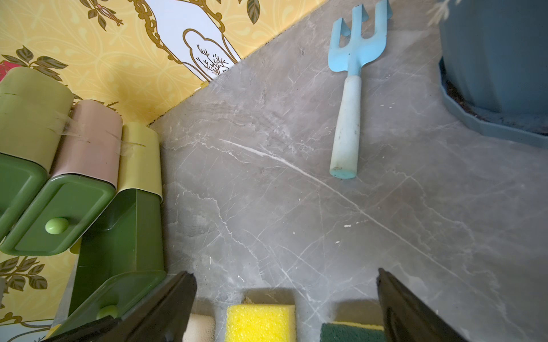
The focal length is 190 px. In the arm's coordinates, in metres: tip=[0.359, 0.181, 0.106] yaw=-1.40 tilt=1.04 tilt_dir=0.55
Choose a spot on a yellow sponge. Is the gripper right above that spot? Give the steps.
Yellow sponge: pixel (255, 322)
Spot straight below the gripper: (342, 279)
Offset right in the picture ≈ -0.081 m
Offset up in the picture ≈ -0.035 m
Picture right, in the arm's axes = (cos(yaw), sin(yaw)) = (cos(-1.40), sin(-1.40)) = (0.170, -0.985)
Picture up, in the arm's axes = (-sin(yaw), cos(yaw)) = (0.985, 0.170)
Move = offset right · picture right + offset up · picture up = -0.081 · (0.170, -0.985) + (-0.035) · (0.985, 0.170) = (-0.048, 0.074) m
Target = tip + move = (0.359, 0.181) + (-0.048, 0.074) = (0.311, 0.255) m
Length of the move = √((-0.048)² + 0.074²) = 0.088 m
Lined up (within 0.02 m)? 0.088 ≥ 0.02, so no
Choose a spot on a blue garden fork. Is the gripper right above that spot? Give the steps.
Blue garden fork: pixel (362, 50)
Spot straight below the gripper: (342, 279)
Offset right in the picture ≈ 0.061 m
Offset up in the picture ≈ 0.211 m
Picture right, in the arm's axes = (cos(yaw), sin(yaw)) = (cos(-1.40), sin(-1.40)) = (0.170, -0.985)
Picture up, in the arm's axes = (-sin(yaw), cos(yaw)) = (0.985, 0.170)
Move = offset right · picture right + offset up · picture up = 0.061 · (0.170, -0.985) + 0.211 · (0.985, 0.170) = (0.218, -0.024) m
Target = tip + move = (0.359, 0.181) + (0.218, -0.024) = (0.577, 0.157) m
Length of the move = √(0.218² + (-0.024)²) = 0.219 m
Lined up (within 0.02 m)? 0.219 ≥ 0.02, so no
